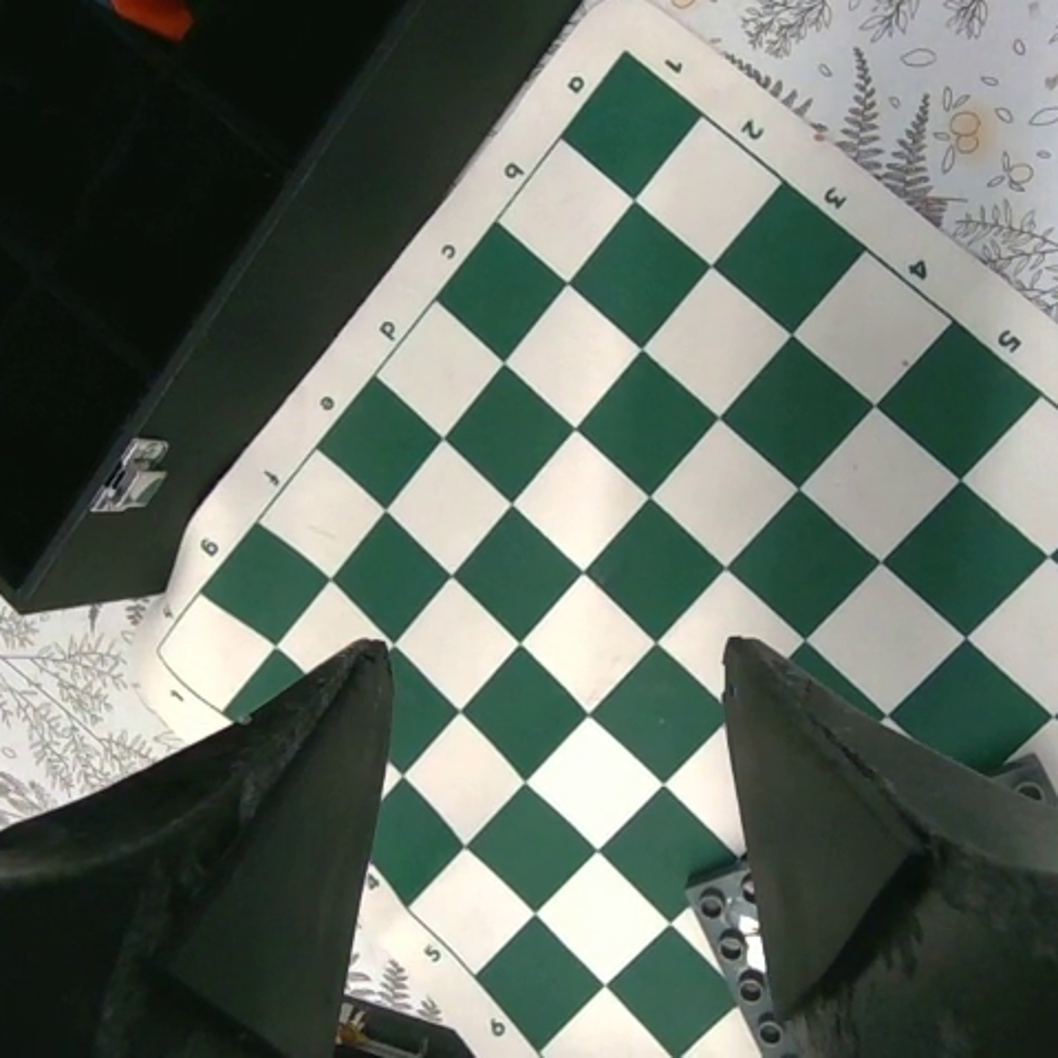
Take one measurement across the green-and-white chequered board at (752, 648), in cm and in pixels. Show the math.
Physical span ≈ 31.7 cm
Edge pixels: (483, 987), (1027, 304)
Span in the image = sqrt((1027 - 483)^2 + (987 - 304)^2) = 873 px
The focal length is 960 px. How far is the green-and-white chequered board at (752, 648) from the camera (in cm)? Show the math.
Distance = focal length * physical span / span in the image = 960 * 31.7 / 873 = 34.9 cm
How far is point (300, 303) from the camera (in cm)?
33.3
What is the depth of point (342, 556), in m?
0.379
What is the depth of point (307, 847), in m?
0.102
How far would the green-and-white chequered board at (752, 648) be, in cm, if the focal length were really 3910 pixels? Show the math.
Distance = focal length * physical span / span in the image = 3910 * 31.7 / 873 = 142.0 cm
